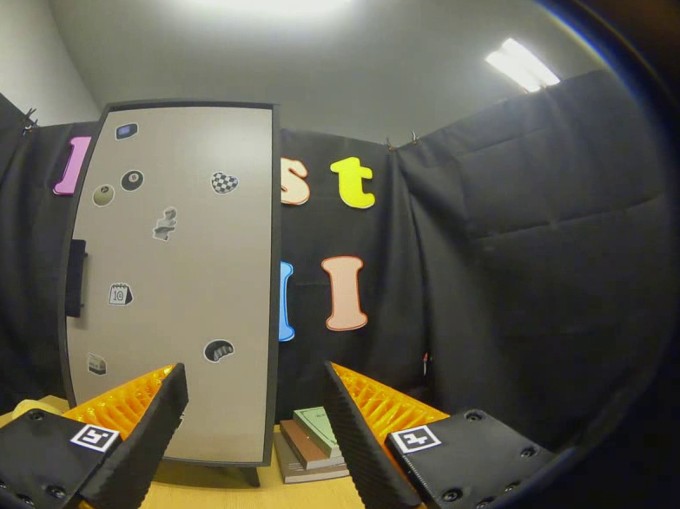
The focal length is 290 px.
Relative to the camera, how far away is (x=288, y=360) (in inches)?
37.16

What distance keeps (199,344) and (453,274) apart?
31.35 inches

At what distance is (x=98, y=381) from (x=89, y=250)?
0.884ft

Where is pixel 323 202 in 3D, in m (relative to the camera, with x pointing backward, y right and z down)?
(-1.107, -0.061, -0.238)

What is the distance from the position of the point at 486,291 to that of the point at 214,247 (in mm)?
776

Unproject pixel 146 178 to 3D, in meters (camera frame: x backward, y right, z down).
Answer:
(-0.379, -0.327, -0.157)

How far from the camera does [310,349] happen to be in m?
0.966

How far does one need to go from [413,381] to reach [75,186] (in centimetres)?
118.3

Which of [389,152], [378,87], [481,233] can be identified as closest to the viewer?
[481,233]

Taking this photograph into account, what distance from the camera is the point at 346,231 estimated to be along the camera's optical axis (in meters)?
1.090

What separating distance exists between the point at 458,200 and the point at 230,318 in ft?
2.706

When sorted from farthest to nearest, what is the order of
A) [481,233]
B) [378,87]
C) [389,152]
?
[378,87]
[389,152]
[481,233]

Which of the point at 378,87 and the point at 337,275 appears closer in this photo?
the point at 337,275

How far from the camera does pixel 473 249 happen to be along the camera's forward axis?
0.830 m

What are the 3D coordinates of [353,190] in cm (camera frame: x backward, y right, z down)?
(-113.3, 6.3, -29.9)

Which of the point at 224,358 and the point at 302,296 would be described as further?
the point at 302,296

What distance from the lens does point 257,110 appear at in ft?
1.556

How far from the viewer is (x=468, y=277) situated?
84.0cm

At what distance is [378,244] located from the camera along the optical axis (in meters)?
1.095

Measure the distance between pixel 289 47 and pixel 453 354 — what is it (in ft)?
7.907

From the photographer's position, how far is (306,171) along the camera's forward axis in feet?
3.647

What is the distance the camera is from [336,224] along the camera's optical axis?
3.583 ft
